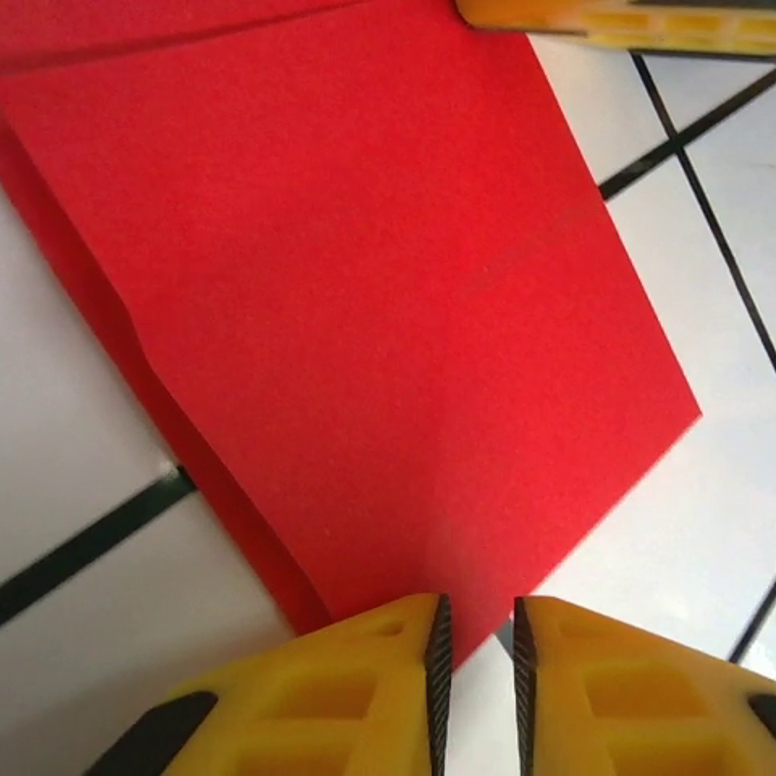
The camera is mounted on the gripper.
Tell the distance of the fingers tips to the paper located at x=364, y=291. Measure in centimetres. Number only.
5.3
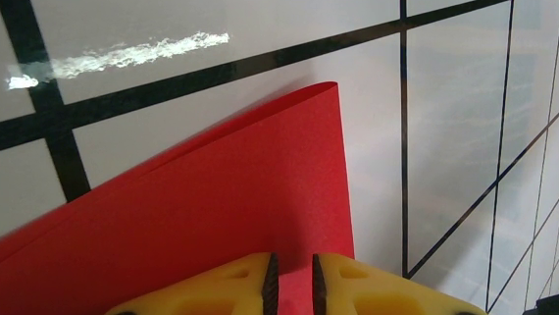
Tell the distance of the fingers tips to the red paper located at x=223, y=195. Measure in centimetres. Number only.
2.9
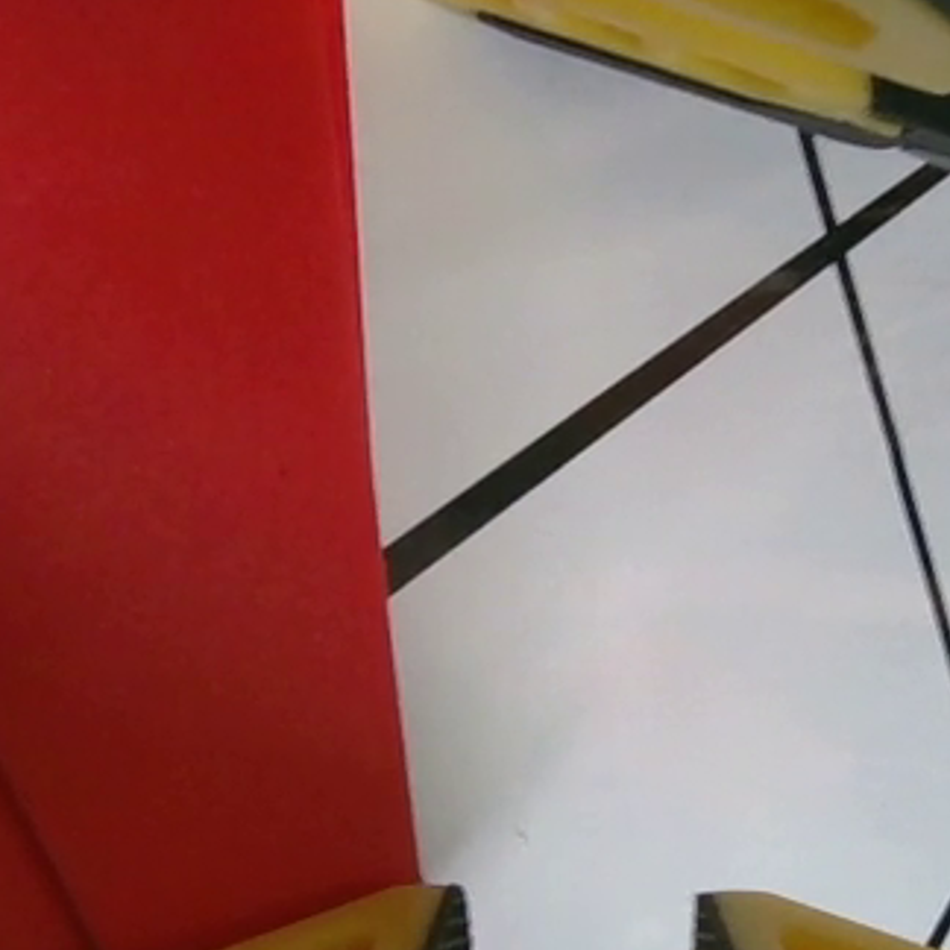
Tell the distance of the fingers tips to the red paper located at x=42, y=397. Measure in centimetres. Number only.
5.8
